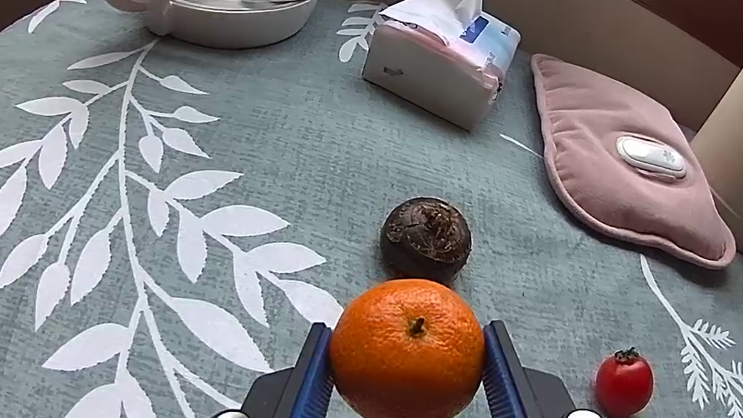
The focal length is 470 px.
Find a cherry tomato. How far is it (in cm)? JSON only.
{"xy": [624, 379], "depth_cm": 18.2}
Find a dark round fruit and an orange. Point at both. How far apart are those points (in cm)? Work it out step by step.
Dark round fruit: at (426, 236), depth ~ 20.7 cm
Orange: at (405, 345), depth ~ 10.3 cm
Offset across the image ~ 2.2 cm
Depth offset = 20.7 - 10.3 = 10.4 cm
Straight-line distance = sqrt(offset across the image**2 + depth offset**2) = sqrt(2.2**2 + 10.4**2) = 10.6 cm
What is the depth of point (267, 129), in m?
0.246
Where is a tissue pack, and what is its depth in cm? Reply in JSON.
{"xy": [439, 52], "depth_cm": 29.6}
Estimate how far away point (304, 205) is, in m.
0.218
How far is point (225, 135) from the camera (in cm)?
23.2
